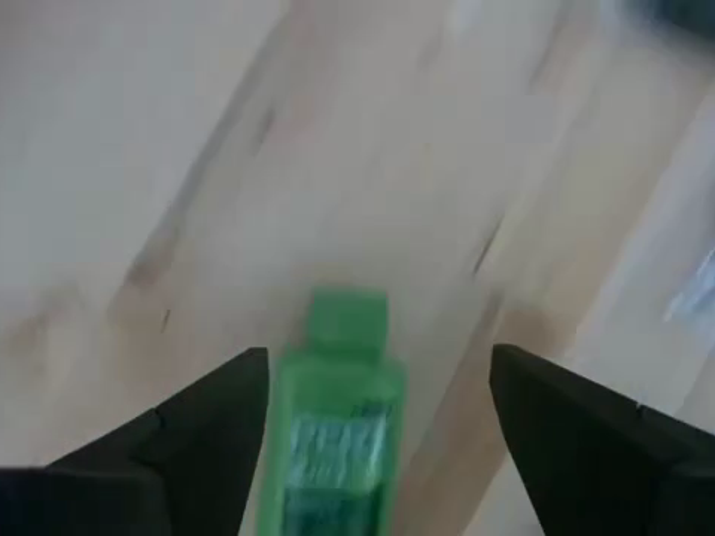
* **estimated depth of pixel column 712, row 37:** 16 cm.
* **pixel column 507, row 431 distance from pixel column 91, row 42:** 16 cm.
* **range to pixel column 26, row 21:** 14 cm.
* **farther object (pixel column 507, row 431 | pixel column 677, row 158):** Pixel column 677, row 158.
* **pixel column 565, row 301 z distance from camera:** 16 cm.
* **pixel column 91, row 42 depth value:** 15 cm.
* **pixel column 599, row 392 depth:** 8 cm.
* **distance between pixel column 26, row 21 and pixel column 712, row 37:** 22 cm.
